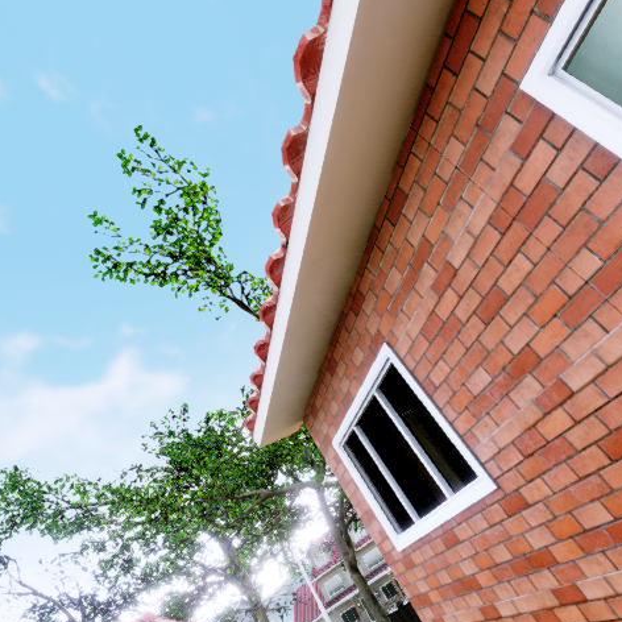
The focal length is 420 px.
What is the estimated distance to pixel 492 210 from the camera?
239cm

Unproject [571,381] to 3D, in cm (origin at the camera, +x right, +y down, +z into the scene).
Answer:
(142, 39, 219)

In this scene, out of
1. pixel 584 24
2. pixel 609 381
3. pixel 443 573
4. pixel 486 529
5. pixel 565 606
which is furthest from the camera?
pixel 443 573

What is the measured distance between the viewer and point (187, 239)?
10881 mm

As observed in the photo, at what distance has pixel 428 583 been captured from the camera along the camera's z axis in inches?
154

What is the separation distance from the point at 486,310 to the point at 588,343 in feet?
2.03

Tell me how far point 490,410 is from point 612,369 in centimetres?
87

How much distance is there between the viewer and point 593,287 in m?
1.99

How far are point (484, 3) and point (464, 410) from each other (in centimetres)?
236

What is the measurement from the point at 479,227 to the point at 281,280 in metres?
1.77

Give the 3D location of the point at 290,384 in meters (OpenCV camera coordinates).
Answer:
(-0.22, 0.83, 4.62)

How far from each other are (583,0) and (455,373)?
6.73 ft

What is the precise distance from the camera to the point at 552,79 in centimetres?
196

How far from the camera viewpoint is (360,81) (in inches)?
93.0

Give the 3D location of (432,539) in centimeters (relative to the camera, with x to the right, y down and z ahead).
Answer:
(114, 214, 368)

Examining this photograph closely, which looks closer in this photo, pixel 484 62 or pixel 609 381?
pixel 609 381

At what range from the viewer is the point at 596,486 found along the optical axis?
219cm

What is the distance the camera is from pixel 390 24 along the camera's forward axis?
2.22 m

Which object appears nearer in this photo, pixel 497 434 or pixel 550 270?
pixel 550 270

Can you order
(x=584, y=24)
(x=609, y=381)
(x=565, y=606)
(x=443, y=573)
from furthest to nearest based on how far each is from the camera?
1. (x=443, y=573)
2. (x=565, y=606)
3. (x=609, y=381)
4. (x=584, y=24)

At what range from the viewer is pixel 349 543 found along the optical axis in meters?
18.3

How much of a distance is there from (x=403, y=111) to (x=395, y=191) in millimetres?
524

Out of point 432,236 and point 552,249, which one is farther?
point 432,236
